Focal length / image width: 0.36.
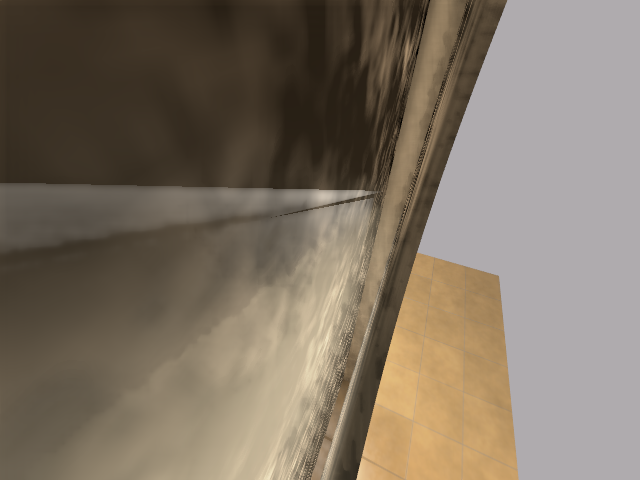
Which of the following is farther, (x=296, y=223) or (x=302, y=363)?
(x=302, y=363)

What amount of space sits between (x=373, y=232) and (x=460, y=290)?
6.932 ft

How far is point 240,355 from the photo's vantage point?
109 millimetres

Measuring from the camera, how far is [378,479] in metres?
1.411

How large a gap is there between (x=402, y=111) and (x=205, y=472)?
1.656 feet

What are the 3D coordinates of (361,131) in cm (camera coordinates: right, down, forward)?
(3.4, -8.8, 19.9)

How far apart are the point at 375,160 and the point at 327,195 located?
175 millimetres

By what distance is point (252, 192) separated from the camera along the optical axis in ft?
0.272

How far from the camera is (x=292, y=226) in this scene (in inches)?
4.83

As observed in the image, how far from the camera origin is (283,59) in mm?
78

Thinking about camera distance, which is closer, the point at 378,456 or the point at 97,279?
the point at 97,279

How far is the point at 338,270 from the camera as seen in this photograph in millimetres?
285

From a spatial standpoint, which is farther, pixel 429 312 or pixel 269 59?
pixel 429 312

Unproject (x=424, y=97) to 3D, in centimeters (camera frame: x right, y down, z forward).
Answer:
(18.8, -25.6, 44.1)

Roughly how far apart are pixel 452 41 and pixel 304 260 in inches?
17.50

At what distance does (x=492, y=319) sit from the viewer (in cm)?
208.2

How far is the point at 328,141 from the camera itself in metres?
0.136

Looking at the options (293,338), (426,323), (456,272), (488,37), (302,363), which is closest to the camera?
(488,37)

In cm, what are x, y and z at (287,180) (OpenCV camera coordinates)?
(-1.4, -2.5, 10.4)

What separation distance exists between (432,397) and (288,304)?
202.3 centimetres

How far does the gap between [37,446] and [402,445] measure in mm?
1999

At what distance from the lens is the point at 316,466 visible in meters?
1.450

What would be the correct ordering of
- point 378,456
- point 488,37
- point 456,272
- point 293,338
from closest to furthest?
point 488,37, point 293,338, point 378,456, point 456,272
